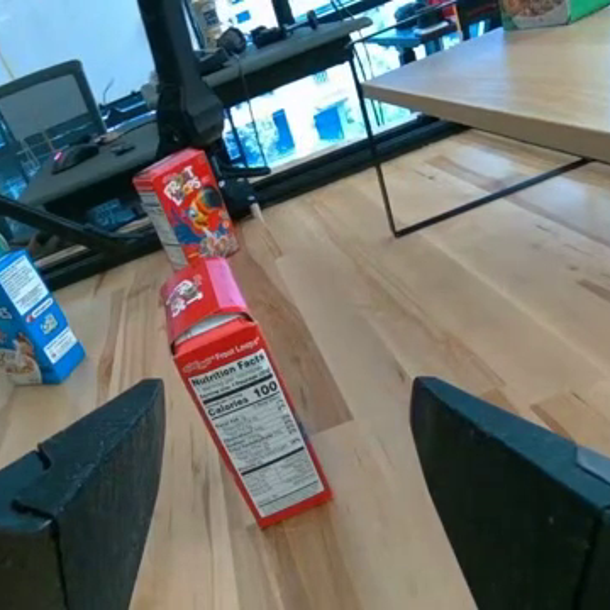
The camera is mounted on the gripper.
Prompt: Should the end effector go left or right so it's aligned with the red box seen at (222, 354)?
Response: Left

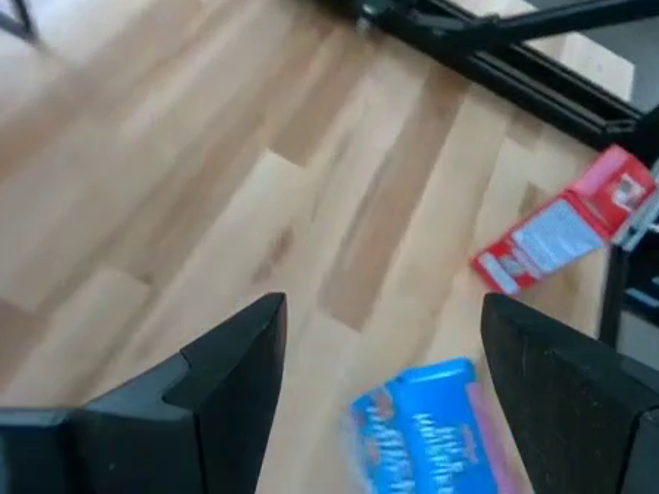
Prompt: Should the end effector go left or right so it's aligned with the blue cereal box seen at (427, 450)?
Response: Right

